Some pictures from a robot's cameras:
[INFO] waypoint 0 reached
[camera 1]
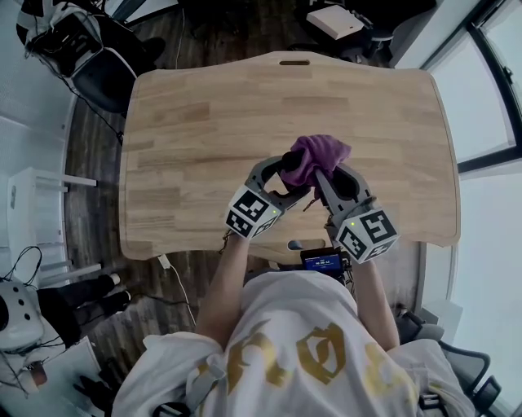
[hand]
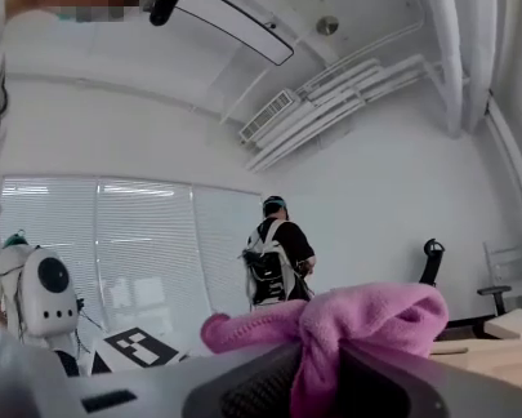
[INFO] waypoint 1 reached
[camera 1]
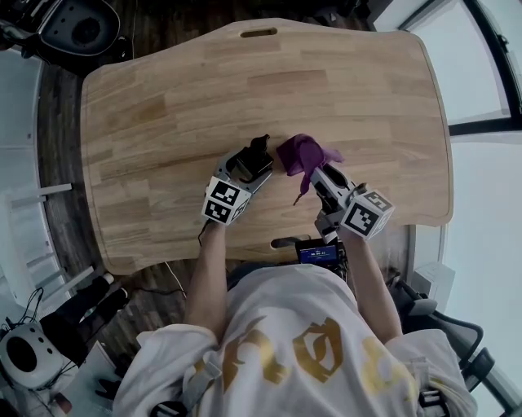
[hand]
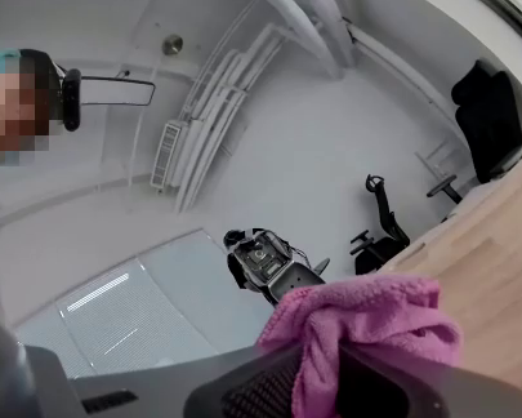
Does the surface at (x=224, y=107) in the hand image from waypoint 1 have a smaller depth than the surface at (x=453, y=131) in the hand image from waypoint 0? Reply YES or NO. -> NO
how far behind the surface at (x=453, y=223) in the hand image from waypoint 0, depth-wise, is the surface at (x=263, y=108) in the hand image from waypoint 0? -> About 1.04 meters
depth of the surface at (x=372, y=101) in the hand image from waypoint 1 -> About 1.66 meters
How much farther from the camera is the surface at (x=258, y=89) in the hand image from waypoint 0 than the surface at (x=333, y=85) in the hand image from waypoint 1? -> 0.60 meters
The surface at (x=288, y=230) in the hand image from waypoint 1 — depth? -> About 2.47 meters
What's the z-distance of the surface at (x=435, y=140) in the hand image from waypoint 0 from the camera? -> About 1.47 meters
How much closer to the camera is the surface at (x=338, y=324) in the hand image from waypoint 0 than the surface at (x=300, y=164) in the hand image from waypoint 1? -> 2.14 meters
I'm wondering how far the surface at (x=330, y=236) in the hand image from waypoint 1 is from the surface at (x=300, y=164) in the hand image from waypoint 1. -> About 0.91 meters
